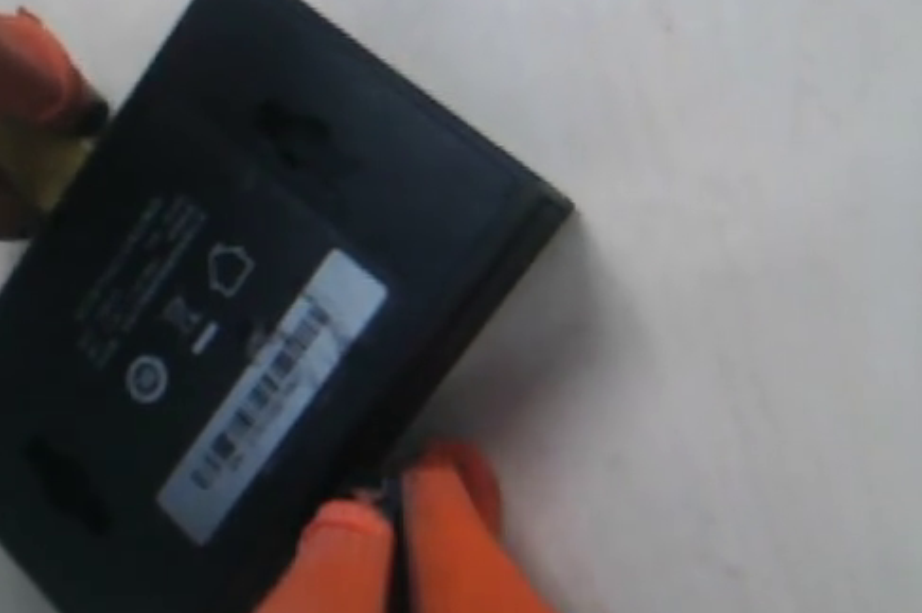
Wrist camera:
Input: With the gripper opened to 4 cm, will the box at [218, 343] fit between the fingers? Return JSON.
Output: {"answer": false}
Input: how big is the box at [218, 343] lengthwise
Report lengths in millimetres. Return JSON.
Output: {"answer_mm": 80}
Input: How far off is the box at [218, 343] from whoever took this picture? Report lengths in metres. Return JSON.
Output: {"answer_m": 0.12}
